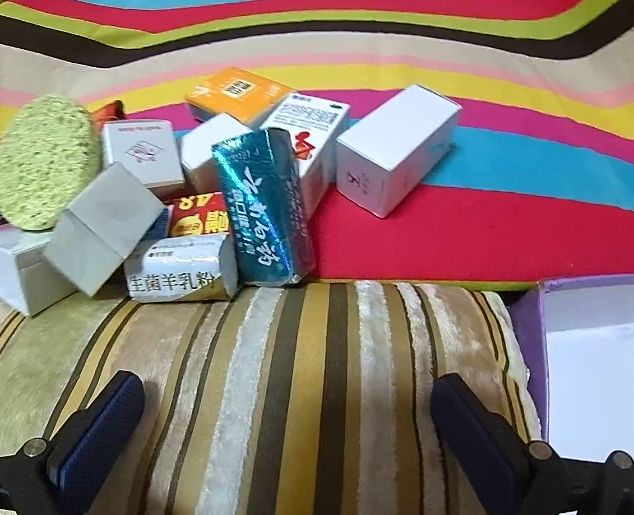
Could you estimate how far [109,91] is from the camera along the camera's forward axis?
1.000 feet

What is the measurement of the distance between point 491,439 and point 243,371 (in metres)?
0.08

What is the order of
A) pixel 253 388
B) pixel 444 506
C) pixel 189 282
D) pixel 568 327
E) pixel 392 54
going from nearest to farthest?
pixel 444 506 → pixel 253 388 → pixel 189 282 → pixel 568 327 → pixel 392 54

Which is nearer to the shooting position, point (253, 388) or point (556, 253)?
point (253, 388)

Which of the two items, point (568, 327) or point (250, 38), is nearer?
point (568, 327)

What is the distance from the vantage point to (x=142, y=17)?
0.37 m

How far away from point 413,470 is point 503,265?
139mm

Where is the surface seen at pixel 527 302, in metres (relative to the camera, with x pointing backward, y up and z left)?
(-0.176, -0.025, -0.125)

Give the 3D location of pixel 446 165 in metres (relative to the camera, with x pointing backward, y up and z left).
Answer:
(-0.218, 0.063, -0.089)

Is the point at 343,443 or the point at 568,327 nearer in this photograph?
the point at 343,443

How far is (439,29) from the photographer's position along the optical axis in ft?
1.09

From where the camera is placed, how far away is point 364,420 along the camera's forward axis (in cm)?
9.7

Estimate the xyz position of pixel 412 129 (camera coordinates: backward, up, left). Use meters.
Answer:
(-0.178, 0.071, -0.054)

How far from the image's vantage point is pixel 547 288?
0.17 m

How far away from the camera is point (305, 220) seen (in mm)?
161

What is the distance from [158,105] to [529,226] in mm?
319

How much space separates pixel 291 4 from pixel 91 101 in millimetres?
291

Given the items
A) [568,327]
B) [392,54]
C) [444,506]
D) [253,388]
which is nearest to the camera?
[444,506]

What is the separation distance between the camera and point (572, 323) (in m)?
0.18

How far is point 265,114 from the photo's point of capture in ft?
0.70

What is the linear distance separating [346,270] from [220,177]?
0.267 ft

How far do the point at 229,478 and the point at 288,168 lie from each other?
125 mm

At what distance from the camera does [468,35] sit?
328mm
